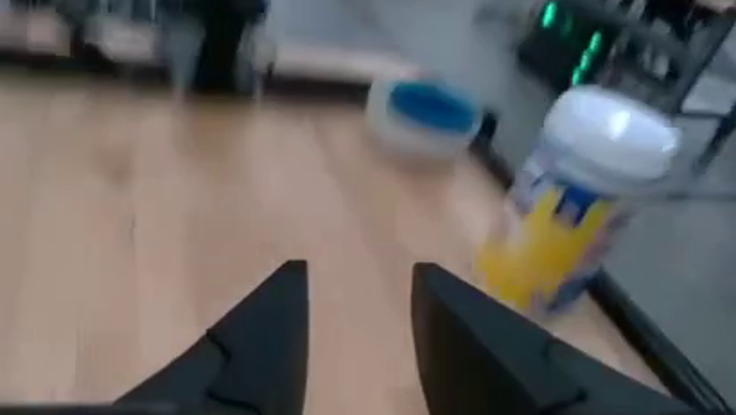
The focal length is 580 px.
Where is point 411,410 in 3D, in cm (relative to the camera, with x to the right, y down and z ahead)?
(3.3, 16.0, 47.0)

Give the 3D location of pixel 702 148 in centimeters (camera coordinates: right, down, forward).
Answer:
(195.5, -35.0, 360.5)

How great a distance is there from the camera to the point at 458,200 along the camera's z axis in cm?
74.1

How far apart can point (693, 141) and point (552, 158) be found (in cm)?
347.2

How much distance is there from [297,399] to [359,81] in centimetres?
85.4

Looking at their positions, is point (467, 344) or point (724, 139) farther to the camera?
point (724, 139)

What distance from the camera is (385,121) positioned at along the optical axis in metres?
0.77

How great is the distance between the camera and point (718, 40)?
10.301 ft

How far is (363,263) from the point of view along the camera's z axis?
1.949 ft

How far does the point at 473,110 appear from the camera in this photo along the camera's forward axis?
82.6cm

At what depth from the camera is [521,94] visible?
3422 mm

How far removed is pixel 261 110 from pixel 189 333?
0.40 m

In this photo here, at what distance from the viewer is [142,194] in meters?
0.58

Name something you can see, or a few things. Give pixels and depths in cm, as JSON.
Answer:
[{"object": "bowls", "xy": [422, 115], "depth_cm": 80.6}]

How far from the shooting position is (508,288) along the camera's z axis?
58.7 centimetres

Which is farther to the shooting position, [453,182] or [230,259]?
[453,182]

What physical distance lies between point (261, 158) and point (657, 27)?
3.42m

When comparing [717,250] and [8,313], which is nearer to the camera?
[8,313]
